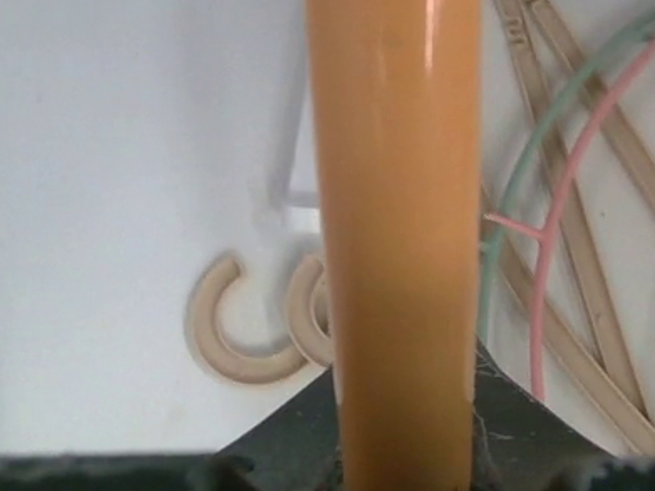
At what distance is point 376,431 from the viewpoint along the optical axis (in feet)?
0.222

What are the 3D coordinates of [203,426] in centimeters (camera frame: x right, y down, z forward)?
(-6.4, 9.7, 39.6)

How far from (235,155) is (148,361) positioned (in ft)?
0.433

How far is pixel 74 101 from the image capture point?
48.4 cm

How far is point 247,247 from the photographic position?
428 millimetres

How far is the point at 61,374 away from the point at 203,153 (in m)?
0.150

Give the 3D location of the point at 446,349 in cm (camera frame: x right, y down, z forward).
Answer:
(1.1, 0.9, 6.4)

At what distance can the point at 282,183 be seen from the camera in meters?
0.439

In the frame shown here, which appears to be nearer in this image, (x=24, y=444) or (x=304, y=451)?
(x=304, y=451)

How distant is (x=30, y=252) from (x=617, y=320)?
34.1 cm

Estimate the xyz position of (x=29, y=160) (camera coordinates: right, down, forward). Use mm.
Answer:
(-182, -53, 474)

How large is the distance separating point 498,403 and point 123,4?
0.480 meters

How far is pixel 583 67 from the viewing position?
419mm

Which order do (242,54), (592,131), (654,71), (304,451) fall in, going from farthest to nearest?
(242,54)
(654,71)
(592,131)
(304,451)

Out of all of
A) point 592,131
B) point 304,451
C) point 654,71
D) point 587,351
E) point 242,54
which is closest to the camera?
point 304,451

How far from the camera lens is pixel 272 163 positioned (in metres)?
0.445

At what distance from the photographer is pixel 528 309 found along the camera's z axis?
1.244 feet

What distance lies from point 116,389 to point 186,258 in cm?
8.1

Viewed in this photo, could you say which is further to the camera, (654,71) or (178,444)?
(654,71)

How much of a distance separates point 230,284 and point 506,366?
0.162 m

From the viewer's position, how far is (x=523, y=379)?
371 mm

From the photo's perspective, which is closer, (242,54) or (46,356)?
(46,356)

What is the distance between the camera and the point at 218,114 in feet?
1.522
